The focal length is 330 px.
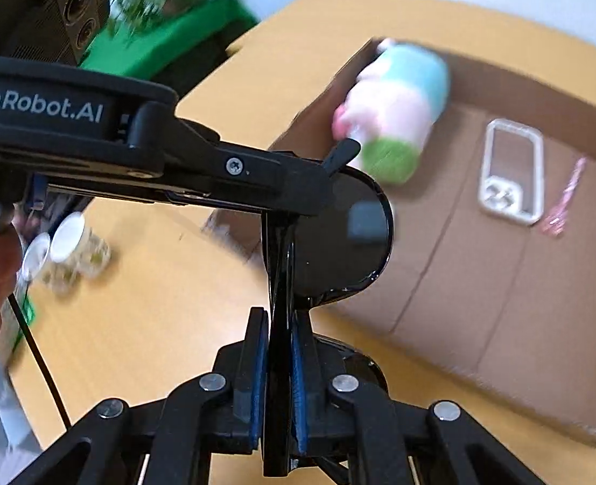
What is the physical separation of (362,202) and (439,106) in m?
0.296

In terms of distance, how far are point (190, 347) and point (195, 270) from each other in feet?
0.326

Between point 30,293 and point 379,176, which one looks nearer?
point 379,176

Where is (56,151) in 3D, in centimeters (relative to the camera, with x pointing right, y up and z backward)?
(-5.3, 1.9, -5.6)

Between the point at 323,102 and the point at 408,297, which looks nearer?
the point at 408,297

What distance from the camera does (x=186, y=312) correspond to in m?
0.370

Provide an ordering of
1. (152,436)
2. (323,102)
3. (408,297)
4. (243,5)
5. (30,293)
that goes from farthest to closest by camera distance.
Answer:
(243,5) → (30,293) → (323,102) → (408,297) → (152,436)

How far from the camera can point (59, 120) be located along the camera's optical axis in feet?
0.186

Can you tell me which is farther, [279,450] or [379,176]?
[379,176]

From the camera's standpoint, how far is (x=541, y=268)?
0.924 feet

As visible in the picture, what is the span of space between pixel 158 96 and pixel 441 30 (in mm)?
713

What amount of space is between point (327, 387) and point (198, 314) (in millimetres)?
316

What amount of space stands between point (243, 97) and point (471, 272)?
482mm

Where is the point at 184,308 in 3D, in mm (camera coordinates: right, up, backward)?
(-135, -80, -373)

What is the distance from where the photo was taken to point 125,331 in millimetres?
377

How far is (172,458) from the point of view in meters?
0.050

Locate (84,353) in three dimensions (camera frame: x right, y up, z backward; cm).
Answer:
(-29.6, -16.1, -37.4)

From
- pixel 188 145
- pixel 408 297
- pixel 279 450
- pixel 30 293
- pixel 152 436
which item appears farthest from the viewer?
pixel 30 293

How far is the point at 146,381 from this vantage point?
33.5 centimetres

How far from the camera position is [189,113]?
58.0 centimetres

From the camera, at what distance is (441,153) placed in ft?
1.254

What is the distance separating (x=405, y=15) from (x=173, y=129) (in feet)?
2.560

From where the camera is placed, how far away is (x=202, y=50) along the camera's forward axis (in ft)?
3.510
